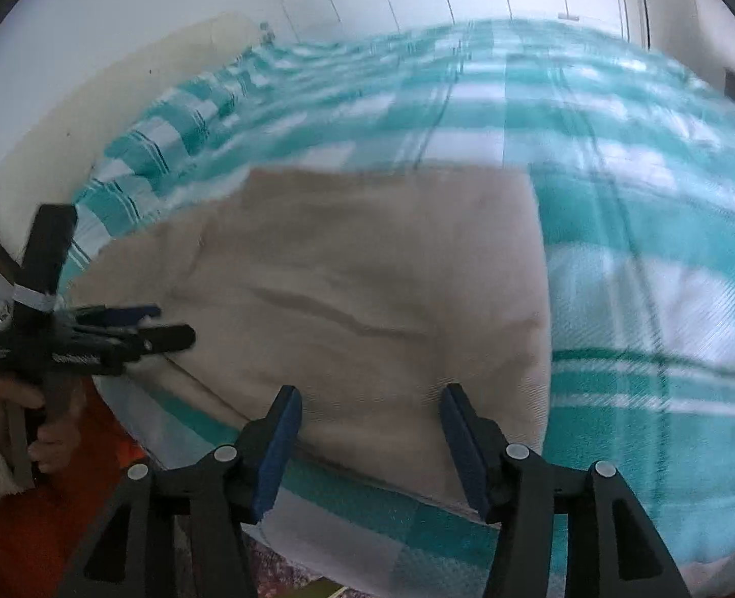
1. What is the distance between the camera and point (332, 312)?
about 16.5 cm
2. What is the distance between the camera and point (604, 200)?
about 18.3 cm
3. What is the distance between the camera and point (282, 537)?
about 11.3 cm
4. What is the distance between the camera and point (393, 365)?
about 14.0 cm
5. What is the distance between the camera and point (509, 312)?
about 13.8 cm
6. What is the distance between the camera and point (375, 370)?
about 14.0 cm
